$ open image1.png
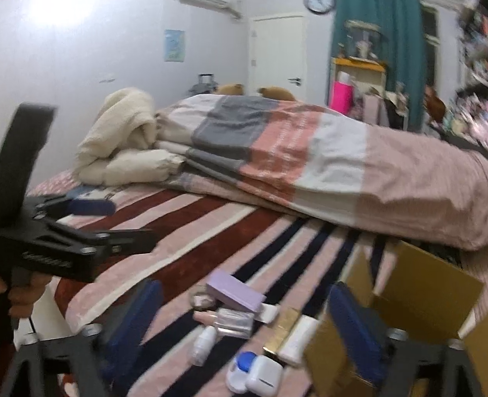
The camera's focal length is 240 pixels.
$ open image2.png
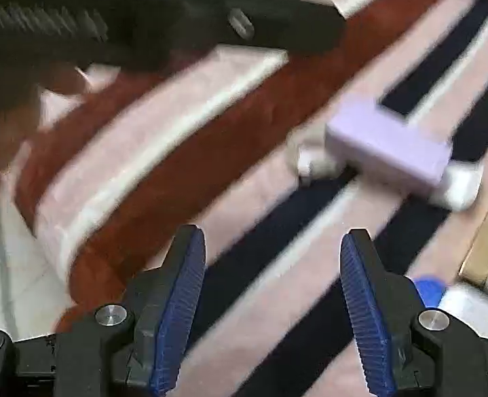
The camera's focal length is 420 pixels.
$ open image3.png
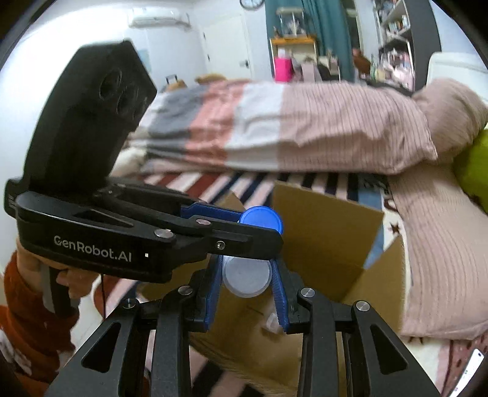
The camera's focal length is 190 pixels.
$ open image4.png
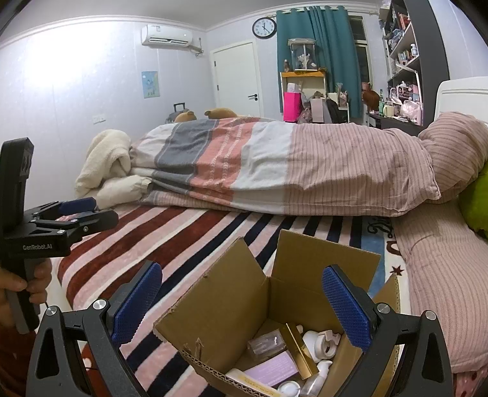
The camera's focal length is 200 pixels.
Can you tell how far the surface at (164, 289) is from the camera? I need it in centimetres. 36.0 centimeters.
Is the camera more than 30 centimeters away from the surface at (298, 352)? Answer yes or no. No.
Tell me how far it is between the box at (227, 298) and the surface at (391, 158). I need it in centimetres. 48.0 centimeters.
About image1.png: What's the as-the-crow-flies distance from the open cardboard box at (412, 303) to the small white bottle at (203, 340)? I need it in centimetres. 26.9 centimeters.
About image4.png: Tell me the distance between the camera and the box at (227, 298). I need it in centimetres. 19.6 centimeters.
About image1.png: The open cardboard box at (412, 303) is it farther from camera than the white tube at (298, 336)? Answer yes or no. No.
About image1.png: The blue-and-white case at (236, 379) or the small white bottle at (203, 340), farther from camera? The small white bottle.
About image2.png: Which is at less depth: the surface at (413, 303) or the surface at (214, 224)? The surface at (413, 303).
